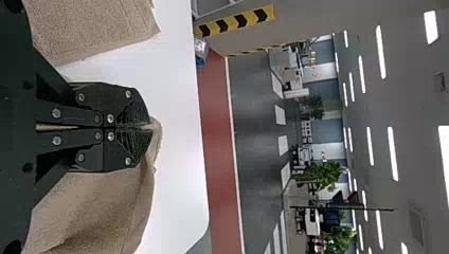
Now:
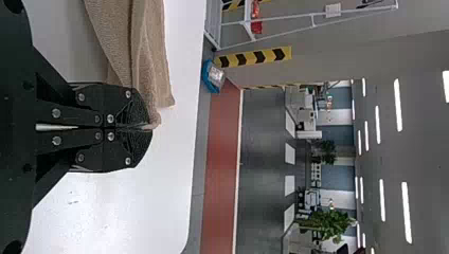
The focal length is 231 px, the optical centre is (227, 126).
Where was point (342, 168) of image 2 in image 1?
[330, 122]
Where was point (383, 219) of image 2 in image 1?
[372, 163]
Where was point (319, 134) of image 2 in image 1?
[306, 92]
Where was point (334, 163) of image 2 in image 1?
[322, 118]
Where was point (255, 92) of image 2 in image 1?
[239, 58]
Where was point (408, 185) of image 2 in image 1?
[393, 129]
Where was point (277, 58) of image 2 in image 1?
[260, 20]
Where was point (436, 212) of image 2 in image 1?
[420, 150]
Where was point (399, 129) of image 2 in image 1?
[383, 76]
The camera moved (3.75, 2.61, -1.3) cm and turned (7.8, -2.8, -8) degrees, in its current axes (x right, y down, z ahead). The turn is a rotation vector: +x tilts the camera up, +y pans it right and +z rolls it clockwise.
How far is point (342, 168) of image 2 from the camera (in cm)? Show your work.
In image 1: (330, 122)
Lens distortion: small
With the camera's turn undone = (330, 122) rotated by (-7.8, 2.8, 8) degrees = (342, 170)
Parallax in y = 170 - 168 = 2 px, too small to triangulate
Estimated depth ≈ 1308.5 cm
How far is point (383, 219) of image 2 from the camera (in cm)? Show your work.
In image 1: (372, 163)
Lens distortion: small
With the camera's turn undone = (372, 163) rotated by (-7.8, 2.8, 8) degrees = (385, 220)
Parallax in x = 385 - 383 = 2 px, too small to triangulate
Estimated depth ≈ 679.3 cm
